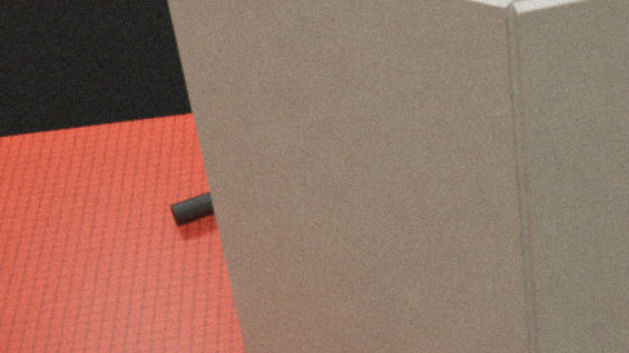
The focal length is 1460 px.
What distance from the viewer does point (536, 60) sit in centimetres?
94.0

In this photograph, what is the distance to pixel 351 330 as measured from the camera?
1.217 metres

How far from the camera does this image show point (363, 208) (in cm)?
112.0

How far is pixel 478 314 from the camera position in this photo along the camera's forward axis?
43.67 inches

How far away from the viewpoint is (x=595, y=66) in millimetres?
951

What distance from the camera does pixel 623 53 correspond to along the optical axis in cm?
94.8

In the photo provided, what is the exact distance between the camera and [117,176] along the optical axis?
5.501 feet

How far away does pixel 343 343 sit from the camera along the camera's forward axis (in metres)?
1.234
